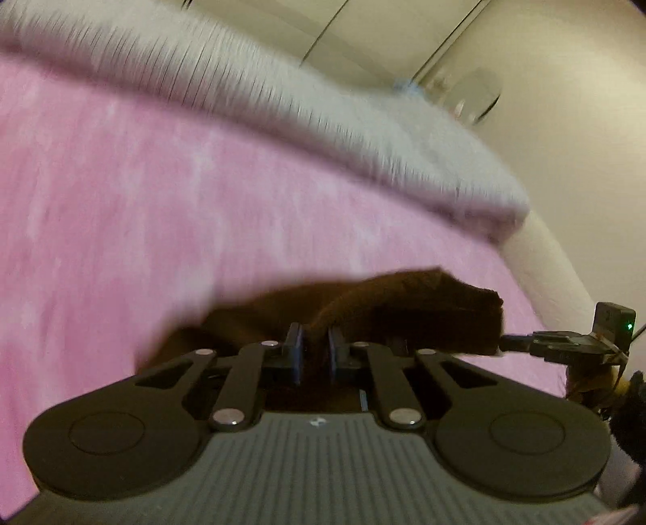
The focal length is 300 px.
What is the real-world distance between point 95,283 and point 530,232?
147.2 centimetres

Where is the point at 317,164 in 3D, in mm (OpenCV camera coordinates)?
(3, -206, 644)

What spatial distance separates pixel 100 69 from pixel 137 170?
27.6 cm

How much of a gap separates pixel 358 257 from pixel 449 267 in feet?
1.174

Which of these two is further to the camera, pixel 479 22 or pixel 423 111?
pixel 479 22

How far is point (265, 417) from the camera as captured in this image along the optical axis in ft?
0.201

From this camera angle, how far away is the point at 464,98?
1.656 meters

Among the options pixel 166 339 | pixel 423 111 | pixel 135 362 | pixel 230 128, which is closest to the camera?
pixel 135 362

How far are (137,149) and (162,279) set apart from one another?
22.1 cm

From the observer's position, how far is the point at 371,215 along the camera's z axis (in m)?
0.635

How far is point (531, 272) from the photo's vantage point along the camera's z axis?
1.065 meters

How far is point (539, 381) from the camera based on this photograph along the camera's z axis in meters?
0.602

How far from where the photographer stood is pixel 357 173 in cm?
71.7

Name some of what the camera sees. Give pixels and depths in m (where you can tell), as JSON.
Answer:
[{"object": "dark brown cloth", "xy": [403, 306]}, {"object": "pink bedsheet", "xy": [162, 194], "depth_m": 0.335}]

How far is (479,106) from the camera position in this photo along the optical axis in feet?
5.111

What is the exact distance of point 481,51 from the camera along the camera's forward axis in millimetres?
1557

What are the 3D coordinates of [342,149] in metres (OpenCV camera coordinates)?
(0.060, -0.244, 0.652)

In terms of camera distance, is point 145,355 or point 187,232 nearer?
point 145,355
